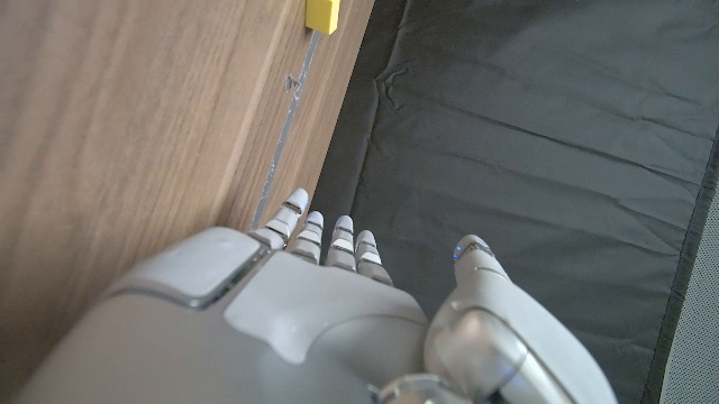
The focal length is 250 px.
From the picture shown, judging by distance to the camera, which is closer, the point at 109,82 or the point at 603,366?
the point at 109,82

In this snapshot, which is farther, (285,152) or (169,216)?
(285,152)

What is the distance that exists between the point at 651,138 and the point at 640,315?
1.211 feet

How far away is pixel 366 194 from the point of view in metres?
0.531

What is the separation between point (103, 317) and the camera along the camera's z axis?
5.3 cm

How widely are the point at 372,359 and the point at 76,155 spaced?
0.118 metres

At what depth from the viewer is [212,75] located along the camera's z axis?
5.51 inches

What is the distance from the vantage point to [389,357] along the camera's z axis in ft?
0.203

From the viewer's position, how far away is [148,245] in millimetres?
132

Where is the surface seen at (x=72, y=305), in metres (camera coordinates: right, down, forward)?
(-0.119, 0.036, 0.102)

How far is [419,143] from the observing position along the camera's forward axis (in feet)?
1.767

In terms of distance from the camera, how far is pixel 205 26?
12.5 cm

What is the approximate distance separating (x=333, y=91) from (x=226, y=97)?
11.27 inches

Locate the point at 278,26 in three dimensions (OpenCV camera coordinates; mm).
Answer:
(-66, -131, 192)

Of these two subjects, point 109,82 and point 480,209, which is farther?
point 480,209

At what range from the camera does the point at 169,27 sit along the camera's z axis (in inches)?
4.20

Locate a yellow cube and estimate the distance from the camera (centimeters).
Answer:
(322, 15), 23.3 centimeters

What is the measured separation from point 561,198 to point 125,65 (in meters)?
0.693
